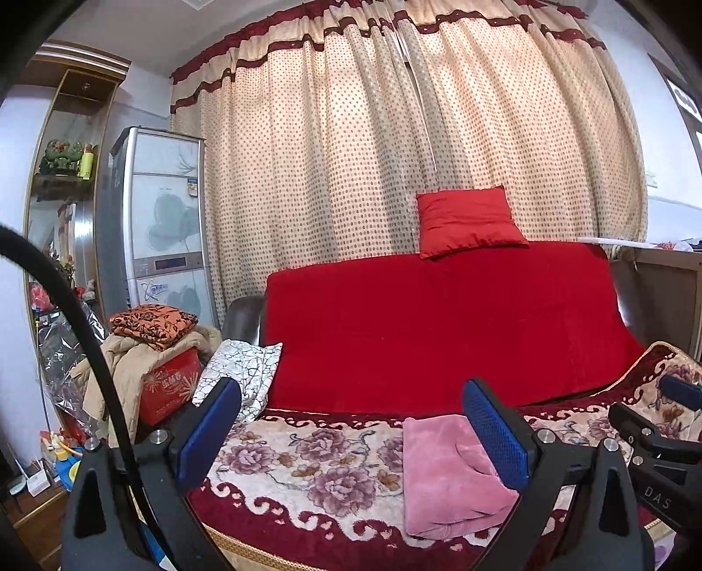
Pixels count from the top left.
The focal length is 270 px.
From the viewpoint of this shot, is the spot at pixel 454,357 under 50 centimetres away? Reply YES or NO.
NO
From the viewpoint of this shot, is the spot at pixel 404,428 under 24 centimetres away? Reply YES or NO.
NO
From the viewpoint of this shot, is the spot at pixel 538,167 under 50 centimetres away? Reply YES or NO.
NO
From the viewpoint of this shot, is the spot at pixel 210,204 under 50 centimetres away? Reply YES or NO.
NO
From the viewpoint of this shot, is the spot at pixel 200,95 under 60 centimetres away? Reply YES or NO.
NO
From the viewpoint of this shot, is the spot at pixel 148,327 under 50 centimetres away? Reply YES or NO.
NO
